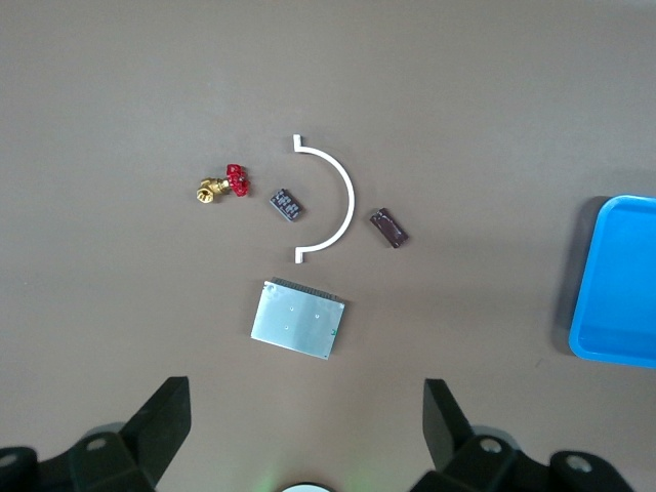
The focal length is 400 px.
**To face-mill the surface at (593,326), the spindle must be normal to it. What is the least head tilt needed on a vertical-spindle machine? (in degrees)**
around 1 deg

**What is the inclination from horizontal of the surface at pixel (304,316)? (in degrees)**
around 0 deg

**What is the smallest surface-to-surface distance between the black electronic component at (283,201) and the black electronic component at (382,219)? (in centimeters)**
around 11 cm

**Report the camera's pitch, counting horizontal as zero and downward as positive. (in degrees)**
around 80 deg

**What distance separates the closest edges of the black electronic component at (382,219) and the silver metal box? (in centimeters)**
around 12 cm

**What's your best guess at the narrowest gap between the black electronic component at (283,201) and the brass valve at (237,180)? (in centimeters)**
around 4 cm

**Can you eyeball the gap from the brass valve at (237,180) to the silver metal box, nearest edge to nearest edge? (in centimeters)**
around 13 cm

